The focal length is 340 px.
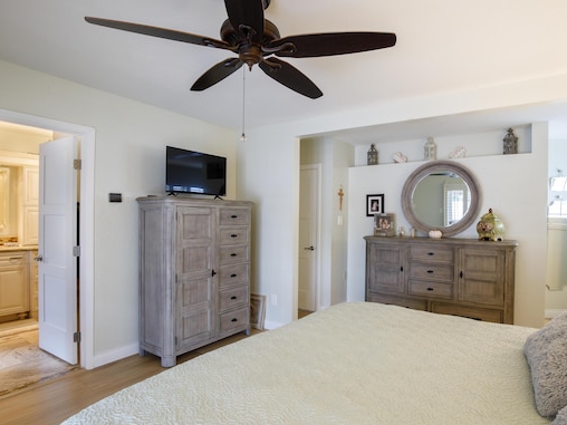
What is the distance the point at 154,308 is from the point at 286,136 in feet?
7.24

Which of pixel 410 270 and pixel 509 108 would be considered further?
pixel 410 270

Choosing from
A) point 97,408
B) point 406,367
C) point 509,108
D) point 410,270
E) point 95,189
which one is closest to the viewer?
point 97,408

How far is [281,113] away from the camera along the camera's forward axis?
351 cm

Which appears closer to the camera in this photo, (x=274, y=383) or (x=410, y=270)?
(x=274, y=383)

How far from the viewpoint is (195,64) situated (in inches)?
95.3

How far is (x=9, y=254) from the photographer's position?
4357 millimetres

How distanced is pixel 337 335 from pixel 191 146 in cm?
278

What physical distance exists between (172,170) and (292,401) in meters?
2.65

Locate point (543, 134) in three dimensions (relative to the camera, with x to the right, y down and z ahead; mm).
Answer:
(2782, -837, 3520)

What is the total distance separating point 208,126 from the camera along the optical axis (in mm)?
4002

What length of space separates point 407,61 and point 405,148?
2384 mm

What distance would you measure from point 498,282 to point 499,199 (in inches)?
41.2

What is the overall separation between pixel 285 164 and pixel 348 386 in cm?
291

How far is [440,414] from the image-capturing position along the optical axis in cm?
105

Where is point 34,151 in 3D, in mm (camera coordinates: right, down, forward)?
(-3227, -794, 4717)

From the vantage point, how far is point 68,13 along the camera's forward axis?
1.89 meters

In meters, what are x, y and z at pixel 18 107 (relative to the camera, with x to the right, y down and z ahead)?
(-1.91, -0.76, 2.64)

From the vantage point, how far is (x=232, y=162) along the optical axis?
4.31m

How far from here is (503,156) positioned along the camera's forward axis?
3743mm

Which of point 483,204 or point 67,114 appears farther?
point 483,204

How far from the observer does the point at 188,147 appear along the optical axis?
3810 millimetres

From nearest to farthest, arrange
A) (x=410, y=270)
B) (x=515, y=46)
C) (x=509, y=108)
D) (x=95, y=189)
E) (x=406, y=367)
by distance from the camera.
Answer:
(x=406, y=367) → (x=515, y=46) → (x=509, y=108) → (x=95, y=189) → (x=410, y=270)
